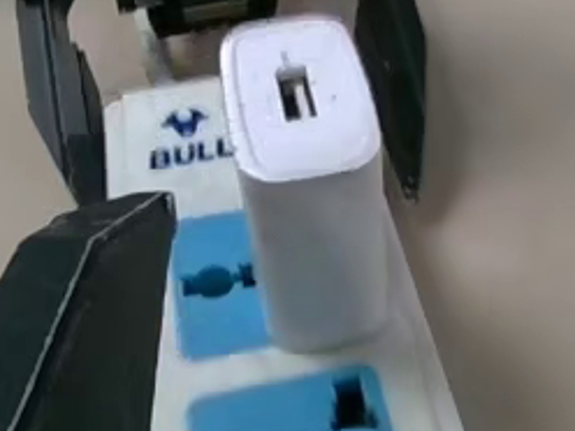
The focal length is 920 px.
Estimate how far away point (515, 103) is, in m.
0.255
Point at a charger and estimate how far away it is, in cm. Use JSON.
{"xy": [307, 181], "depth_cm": 13.7}
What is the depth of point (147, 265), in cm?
9.2
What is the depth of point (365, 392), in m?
0.156
